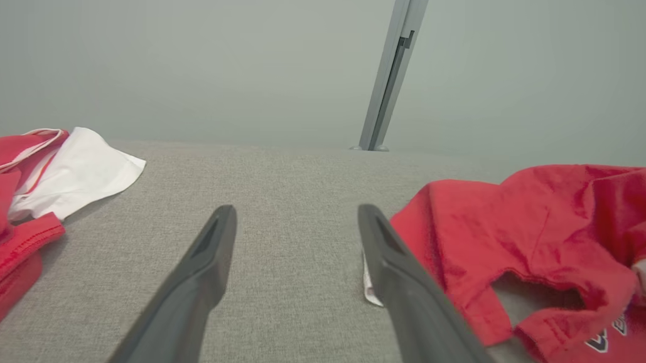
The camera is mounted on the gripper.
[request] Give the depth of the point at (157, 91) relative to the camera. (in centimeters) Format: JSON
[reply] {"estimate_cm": 60.7}
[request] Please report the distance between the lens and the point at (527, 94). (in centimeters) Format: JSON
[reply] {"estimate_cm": 79.1}
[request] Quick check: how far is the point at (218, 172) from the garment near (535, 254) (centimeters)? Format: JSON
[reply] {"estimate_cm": 29.0}
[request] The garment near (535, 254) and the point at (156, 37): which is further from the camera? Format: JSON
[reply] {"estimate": "point at (156, 37)"}
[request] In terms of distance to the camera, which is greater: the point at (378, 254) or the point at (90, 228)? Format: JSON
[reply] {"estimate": "point at (90, 228)"}
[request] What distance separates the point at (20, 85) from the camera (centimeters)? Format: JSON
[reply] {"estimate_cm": 54.1}
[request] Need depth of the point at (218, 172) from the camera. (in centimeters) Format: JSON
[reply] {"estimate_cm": 32.5}
